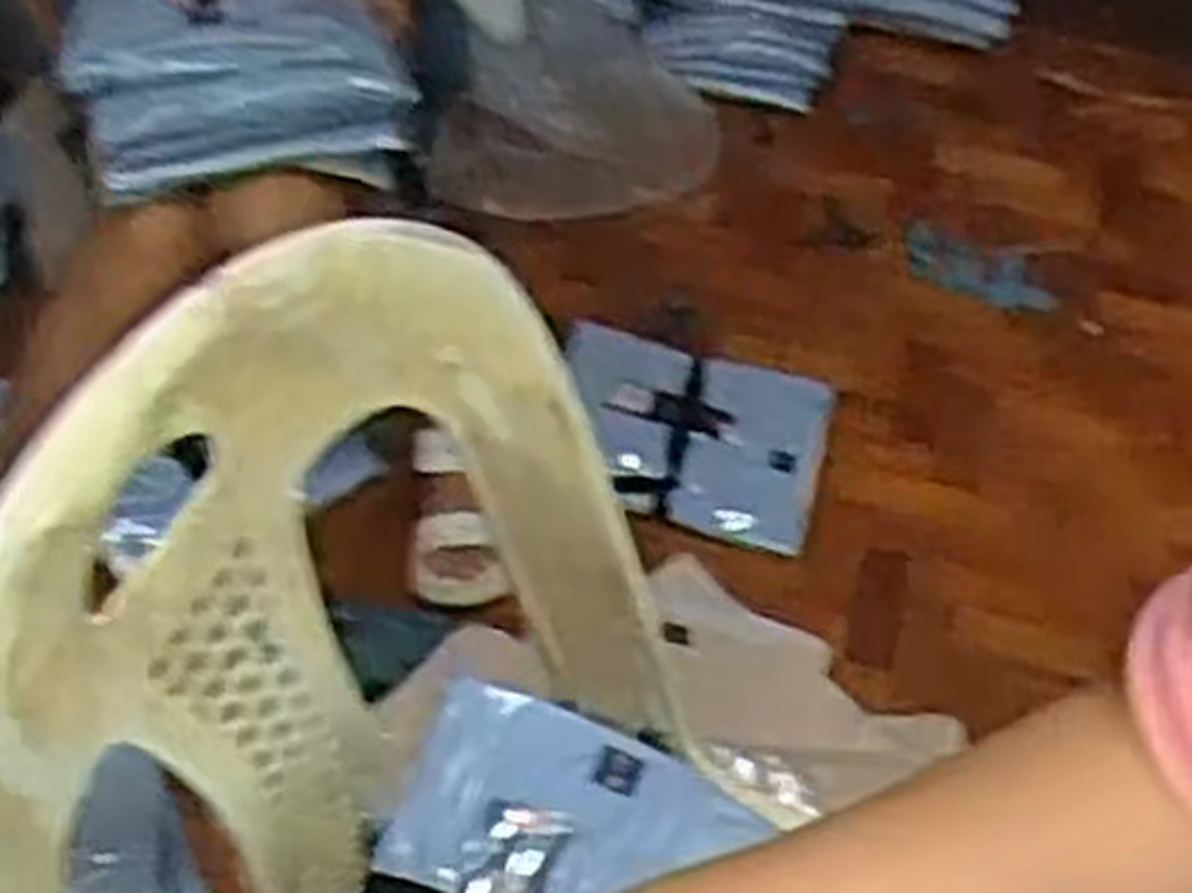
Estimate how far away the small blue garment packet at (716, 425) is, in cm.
165.0
